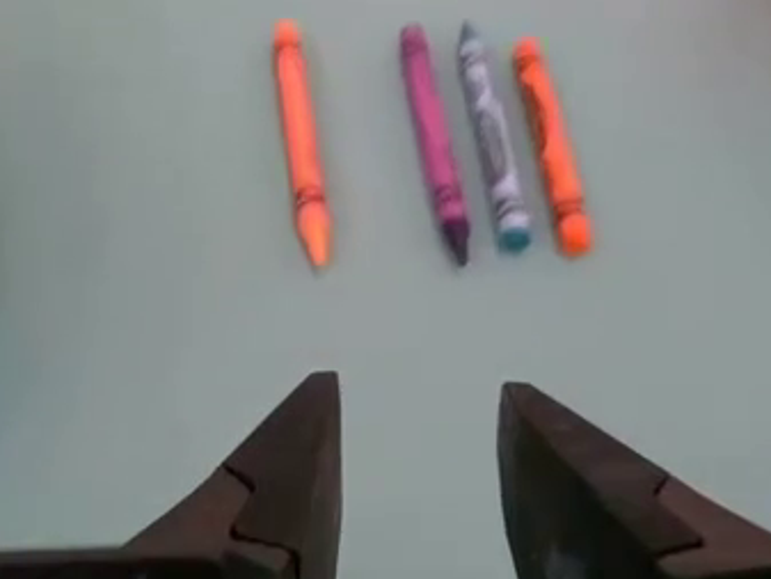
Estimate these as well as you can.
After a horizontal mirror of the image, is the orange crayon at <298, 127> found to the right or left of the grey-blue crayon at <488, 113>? right
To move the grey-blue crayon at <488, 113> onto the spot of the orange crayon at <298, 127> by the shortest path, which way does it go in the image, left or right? left
